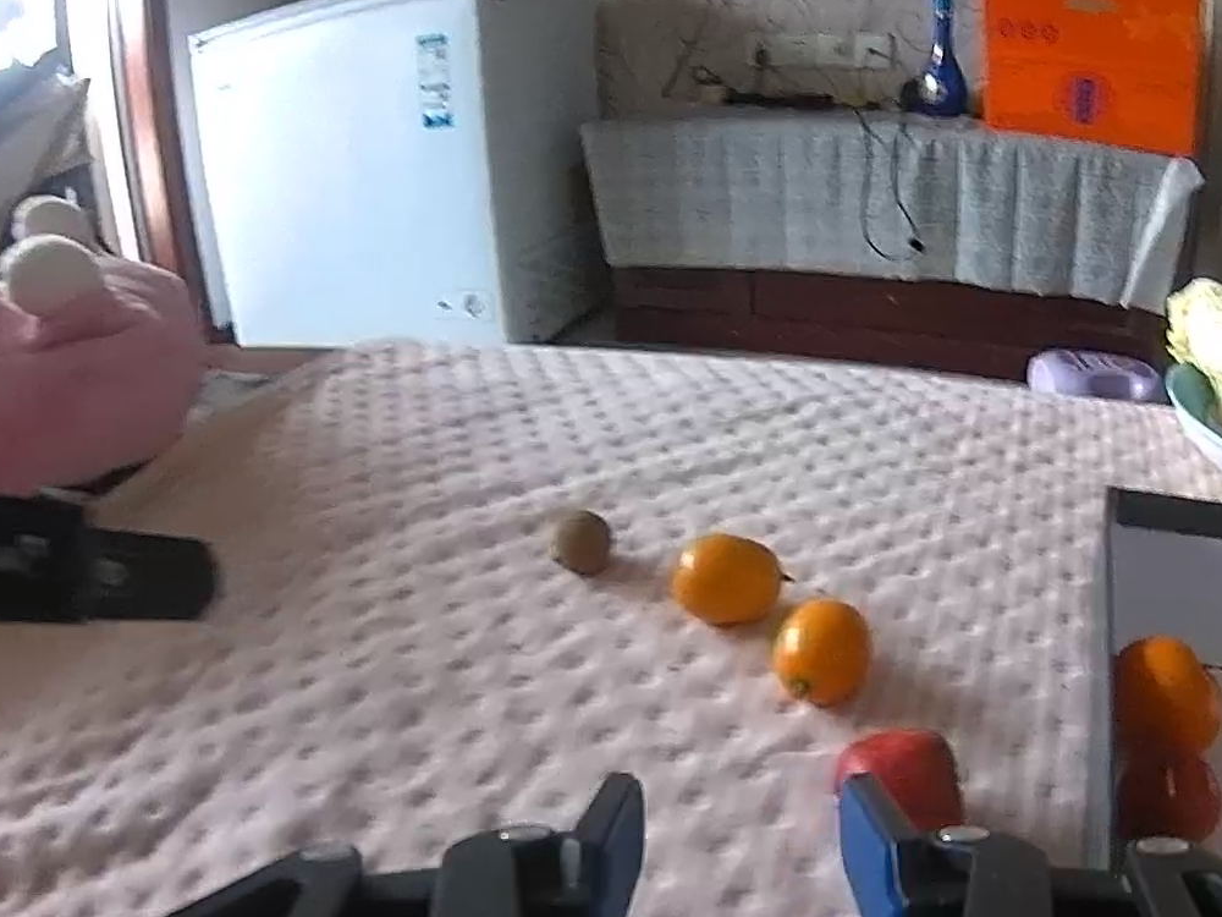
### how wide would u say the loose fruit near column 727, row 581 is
That'd be about 0.040m.

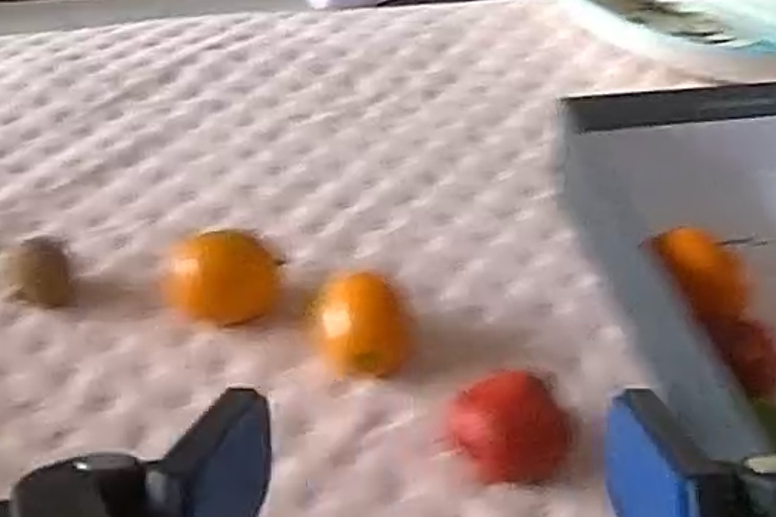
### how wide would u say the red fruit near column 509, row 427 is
That'd be about 0.032m.

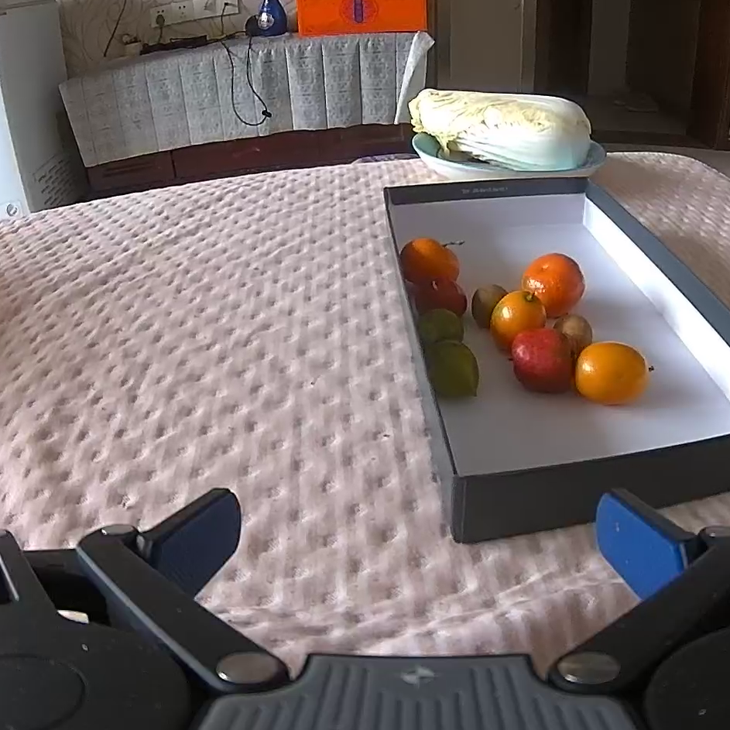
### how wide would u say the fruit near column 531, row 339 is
That'd be about 0.033m.

